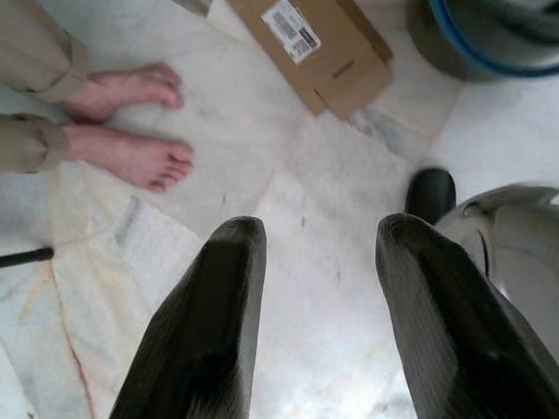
Prompt: In this picture, how far from the camera is point <131, 163>, in centimeters? No need to be exact. Reply in plain English.
Response: Seen from the camera, point <131, 163> lies at a depth of 66 cm.

Prompt: Please tell me the depth of the white shipping label at pixel <290, 22> as seen from the camera. Give it in centimeters. No need to be exact. Reply in plain English.
Response: From the viewpoint of this photo, the white shipping label at pixel <290, 22> is 60 cm away.

Prompt: How far from the camera would you say point <279, 166> is, in centimeters? No need to be exact. Reply in plain English.
Response: From where the picture was taken, point <279, 166> is about 64 cm away.

Prompt: How far do you reckon the white shipping label at pixel <290, 22> is from point <361, 54>, in centimeters? No need to be exact. Reply in plain English.
Response: A straight line from the white shipping label at pixel <290, 22> to point <361, 54> would be 12 cm long.

Prompt: Straight-line distance, point <339, 278> to point <132, 250>, in centimeters? No need to be exact. Reply in plain English.
Response: Measured point to point, point <339, 278> and point <132, 250> are 37 cm apart.

Prompt: Need depth of point <339, 278> from the camera. Give it in centimeters. No need to be exact. Reply in plain English.
Response: In this image, the depth of point <339, 278> is roughly 63 cm.

Prompt: What's the distance between point <131, 163> and point <313, 258>, in centimeters? No need to be exact. Reply in plain English.
Response: Point <313, 258> lies at a distance from point <131, 163> of about 34 cm.

Prompt: Give me the depth of point <361, 54>. Give it in centimeters. No need to be exact. Reply in plain English.
Response: Point <361, 54> sits 58 cm from the camera.

